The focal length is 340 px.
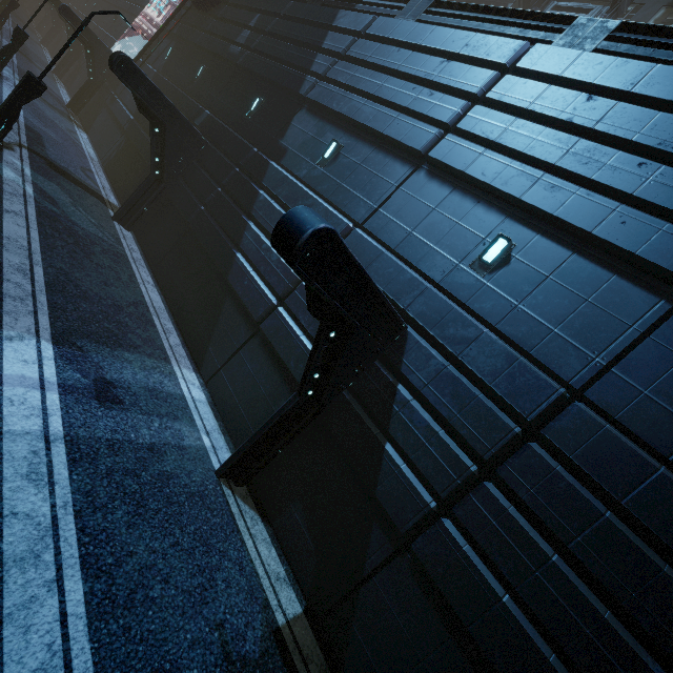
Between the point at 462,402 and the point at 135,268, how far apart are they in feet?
37.4

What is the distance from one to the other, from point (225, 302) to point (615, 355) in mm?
9219

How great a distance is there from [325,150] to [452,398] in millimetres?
8330

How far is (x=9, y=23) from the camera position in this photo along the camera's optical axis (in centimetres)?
3281

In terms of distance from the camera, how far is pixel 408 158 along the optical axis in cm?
879

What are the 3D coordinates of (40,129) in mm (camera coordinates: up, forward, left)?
(9355, 15234, 13401)

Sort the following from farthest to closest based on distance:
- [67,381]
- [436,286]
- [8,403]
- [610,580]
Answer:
[436,286] → [67,381] → [8,403] → [610,580]

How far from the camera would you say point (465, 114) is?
27.4 ft

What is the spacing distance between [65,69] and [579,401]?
4527 centimetres

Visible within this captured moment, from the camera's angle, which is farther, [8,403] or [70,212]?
[70,212]

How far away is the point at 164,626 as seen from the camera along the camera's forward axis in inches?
165

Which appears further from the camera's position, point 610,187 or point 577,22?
point 577,22

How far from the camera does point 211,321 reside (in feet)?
33.1

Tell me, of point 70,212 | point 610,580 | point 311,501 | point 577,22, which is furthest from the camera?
point 70,212

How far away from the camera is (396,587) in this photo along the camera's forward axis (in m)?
5.64

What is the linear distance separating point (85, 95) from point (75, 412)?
28.9m

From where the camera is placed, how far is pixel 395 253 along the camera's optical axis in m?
8.20

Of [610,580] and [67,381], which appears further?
[67,381]

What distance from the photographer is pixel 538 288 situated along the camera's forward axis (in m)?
6.25

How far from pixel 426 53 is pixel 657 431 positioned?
11.0 meters

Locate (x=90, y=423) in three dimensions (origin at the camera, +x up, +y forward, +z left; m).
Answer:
(-1.44, 5.59, 4.08)

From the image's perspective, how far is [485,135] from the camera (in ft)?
25.3

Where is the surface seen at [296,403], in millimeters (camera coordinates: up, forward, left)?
(-1333, 6719, 808)
